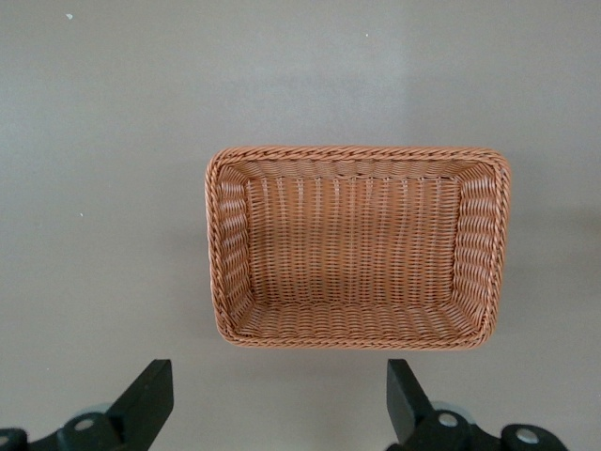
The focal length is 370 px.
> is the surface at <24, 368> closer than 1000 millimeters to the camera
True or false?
true
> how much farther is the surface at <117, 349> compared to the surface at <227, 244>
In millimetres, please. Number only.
88
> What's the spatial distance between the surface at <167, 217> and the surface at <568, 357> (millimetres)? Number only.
587
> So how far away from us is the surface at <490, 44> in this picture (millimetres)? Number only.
432
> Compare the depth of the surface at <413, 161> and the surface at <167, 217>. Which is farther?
surface at <167, 217>
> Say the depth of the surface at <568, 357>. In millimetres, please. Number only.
506
